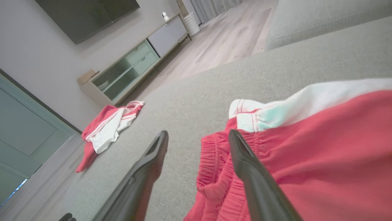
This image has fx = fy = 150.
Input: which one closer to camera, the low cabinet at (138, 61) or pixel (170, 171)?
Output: pixel (170, 171)
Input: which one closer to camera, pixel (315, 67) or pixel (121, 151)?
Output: pixel (315, 67)
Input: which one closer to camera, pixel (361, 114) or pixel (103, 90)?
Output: pixel (361, 114)
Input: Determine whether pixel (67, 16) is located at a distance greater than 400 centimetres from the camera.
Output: No
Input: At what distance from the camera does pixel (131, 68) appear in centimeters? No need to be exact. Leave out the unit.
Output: 198
